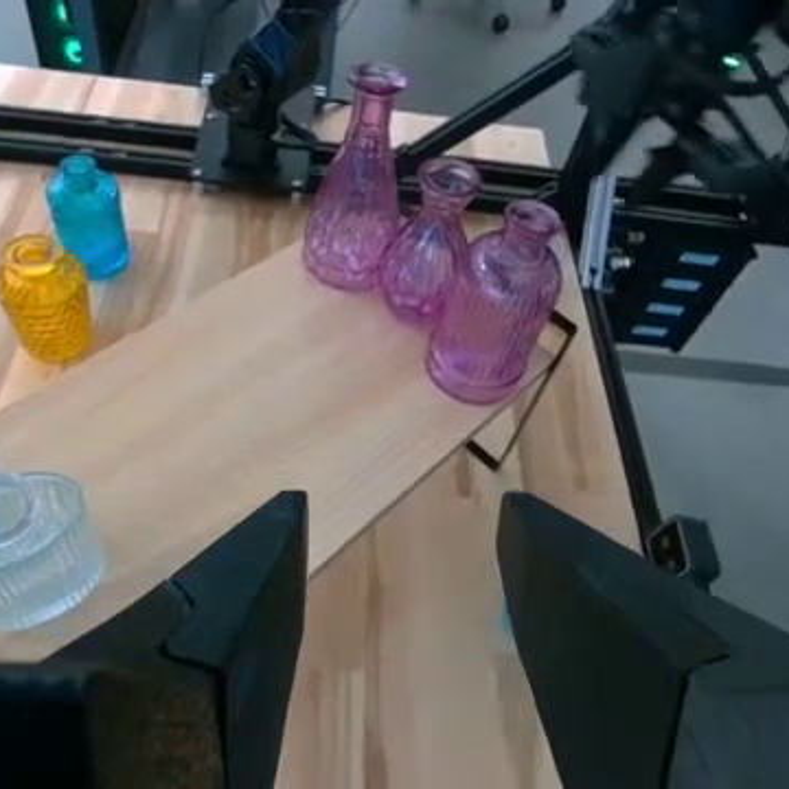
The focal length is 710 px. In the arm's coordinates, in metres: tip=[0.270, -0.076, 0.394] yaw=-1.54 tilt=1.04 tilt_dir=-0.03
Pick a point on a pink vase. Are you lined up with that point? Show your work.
Pink vase: pixel (356, 218)
Spot straight below the gripper: below the image
Error right in the image ~ 0.014 m
Error up in the image ~ 0.340 m
Image right, in the arm's axes = (cos(yaw), sin(yaw)) = (cos(-1.54), sin(-1.54)) = (0.031, -1.000)
Image up, in the arm's axes = (-sin(yaw), cos(yaw)) = (1.000, 0.031)
Move = error right * image right + error up * image up = 0.014 * (0.031, -1.000) + 0.340 * (1.000, 0.031) = (0.340, -0.003) m
Goal = tip + move = (0.270, -0.076) + (0.340, -0.003) = (0.610, -0.079) m
Distance to move = sqrt(0.340**2 + (-0.003)**2) = 0.340 m
Lined up (within 0.02 m)? 0.340 >= 0.02, so no
